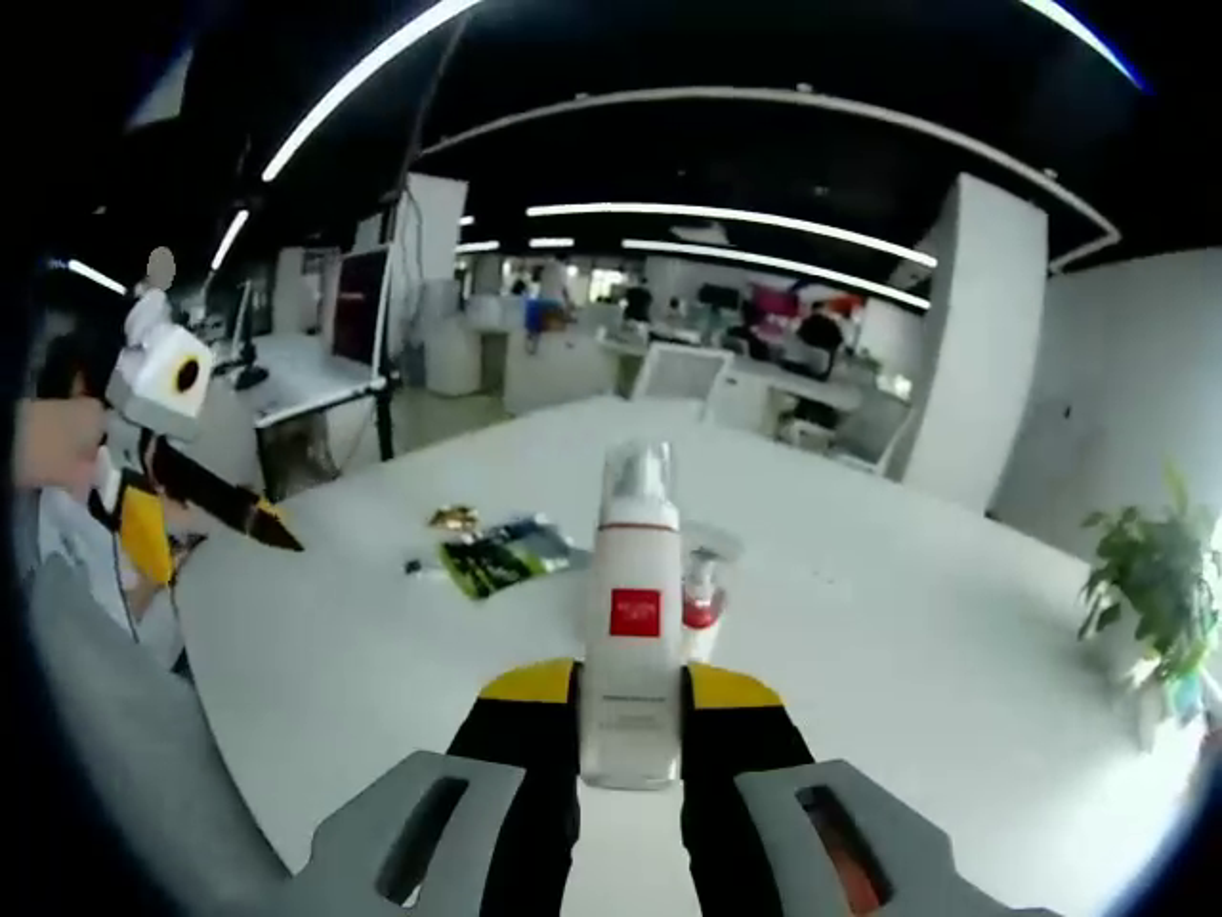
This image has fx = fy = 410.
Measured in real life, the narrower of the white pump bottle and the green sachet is the white pump bottle.
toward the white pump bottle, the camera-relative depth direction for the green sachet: closer
